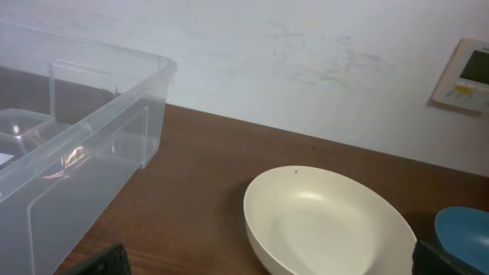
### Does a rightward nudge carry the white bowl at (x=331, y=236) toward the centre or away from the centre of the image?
Away from the centre

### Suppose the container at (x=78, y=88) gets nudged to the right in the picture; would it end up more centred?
Yes

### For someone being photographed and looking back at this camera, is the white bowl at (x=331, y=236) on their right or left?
Left

